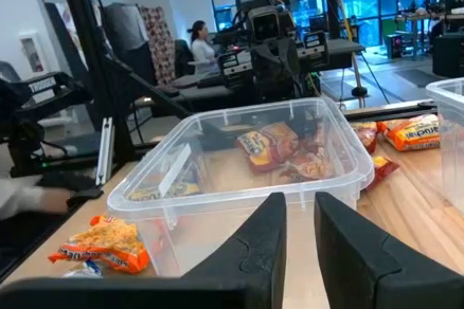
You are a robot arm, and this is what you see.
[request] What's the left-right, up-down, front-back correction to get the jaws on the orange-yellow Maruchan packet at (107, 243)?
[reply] 19.9 centimeters to the left; 18.9 centimeters down; 23.5 centimeters forward
